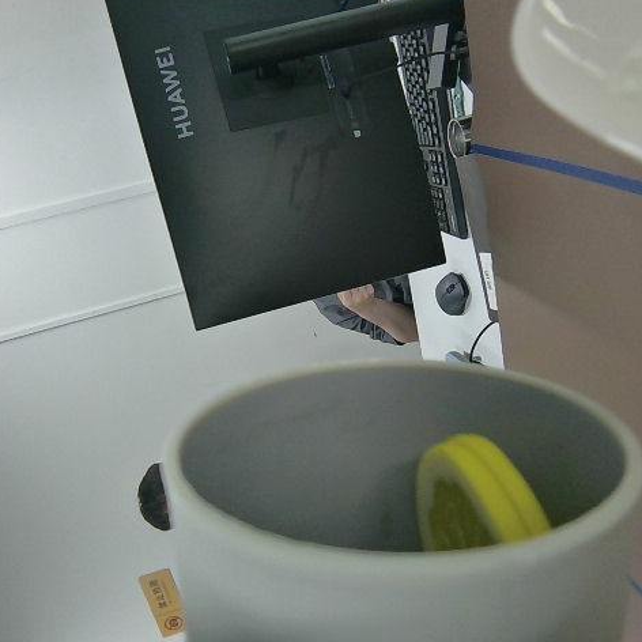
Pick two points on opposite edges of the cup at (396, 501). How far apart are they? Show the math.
Actual size ≈ 8.2 cm
Edges: (169, 501), (638, 501)
Apparent size = 638 − 169 = 469 px
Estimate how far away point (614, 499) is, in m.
0.109
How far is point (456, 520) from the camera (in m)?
0.132
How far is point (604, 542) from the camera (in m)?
0.102
